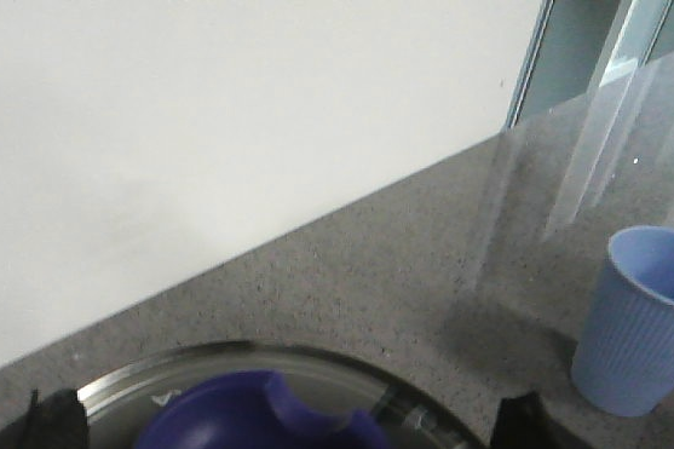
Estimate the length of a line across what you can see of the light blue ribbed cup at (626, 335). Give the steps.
Physical size ≈ 12.2 cm
Endpoints: (626, 229), (626, 415)
Size in pixels = 415 - 229 = 186 px
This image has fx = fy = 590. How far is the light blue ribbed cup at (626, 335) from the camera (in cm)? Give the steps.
Depth = focal length × physical size / size in pixels = 590 × 12.2 / 186 = 38.7 cm
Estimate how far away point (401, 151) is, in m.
0.607
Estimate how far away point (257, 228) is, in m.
0.503
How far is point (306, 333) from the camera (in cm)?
43.4
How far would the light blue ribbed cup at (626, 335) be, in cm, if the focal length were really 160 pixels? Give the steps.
Depth = focal length × physical size / size in pixels = 160 × 12.2 / 186 = 10.5 cm
